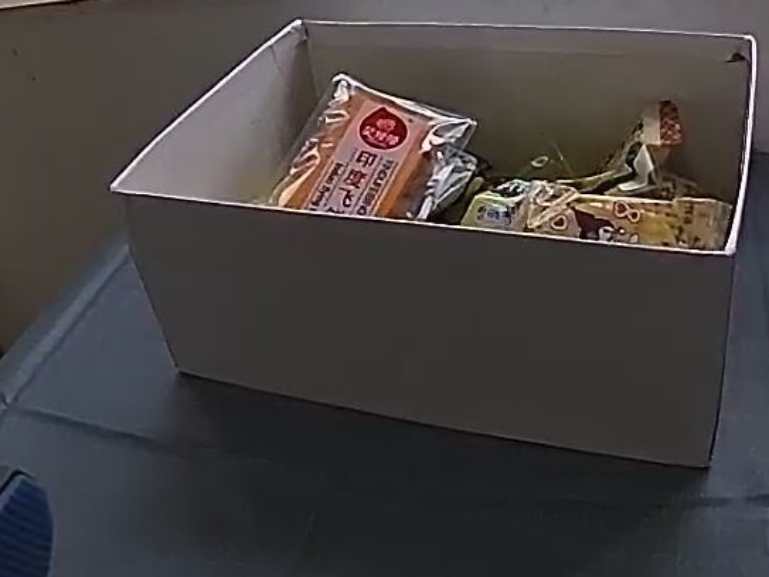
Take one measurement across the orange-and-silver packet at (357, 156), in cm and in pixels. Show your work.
True span ≈ 8.6 cm
Endpoints: (301, 137), (448, 189)
Apparent span = sqrt((448 - 301)^2 + (189 - 137)^2) = 156 px
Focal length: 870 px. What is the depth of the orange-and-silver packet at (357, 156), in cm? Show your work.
Depth = focal length * true span / apparent span = 870 * 8.6 / 156 = 48.0 cm
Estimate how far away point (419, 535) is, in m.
0.362
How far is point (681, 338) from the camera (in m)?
0.327
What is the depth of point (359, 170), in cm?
46.2
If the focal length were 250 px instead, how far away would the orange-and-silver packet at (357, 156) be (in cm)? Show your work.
Depth = focal length * true span / apparent span = 250 * 8.6 / 156 = 13.8 cm
